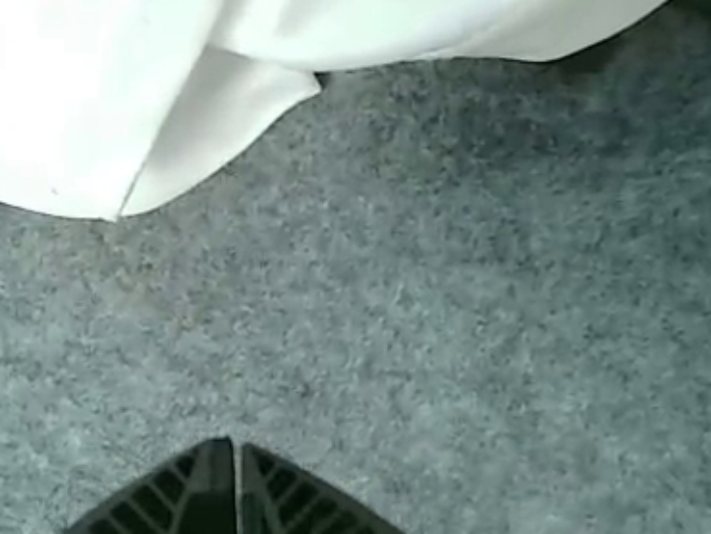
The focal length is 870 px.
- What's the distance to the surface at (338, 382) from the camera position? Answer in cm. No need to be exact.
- Around 22 cm
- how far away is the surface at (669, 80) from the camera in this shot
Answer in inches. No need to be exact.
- Around 8 in
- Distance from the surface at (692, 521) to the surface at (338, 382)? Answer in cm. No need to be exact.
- Around 9 cm
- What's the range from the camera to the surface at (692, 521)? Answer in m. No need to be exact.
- Around 0.22 m
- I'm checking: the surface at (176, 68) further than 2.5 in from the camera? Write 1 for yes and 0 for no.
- 1
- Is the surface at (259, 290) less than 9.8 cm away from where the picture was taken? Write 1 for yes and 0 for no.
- 0
